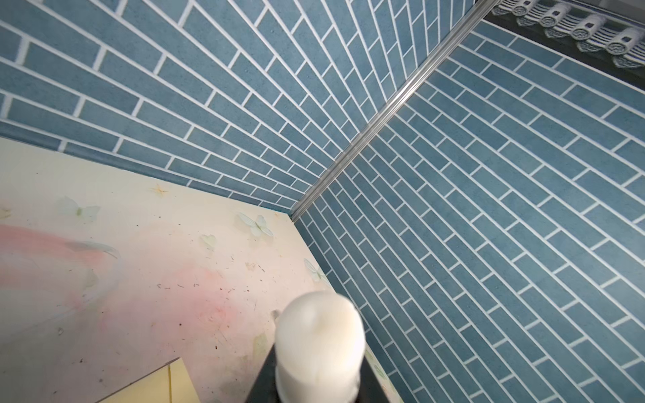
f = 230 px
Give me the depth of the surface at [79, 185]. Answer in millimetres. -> 346 mm.
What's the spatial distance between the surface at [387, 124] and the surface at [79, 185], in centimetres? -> 78.2 cm.
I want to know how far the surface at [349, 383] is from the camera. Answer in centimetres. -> 6.5 cm.
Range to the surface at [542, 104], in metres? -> 0.567 m.
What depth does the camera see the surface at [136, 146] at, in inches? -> 17.0 in.
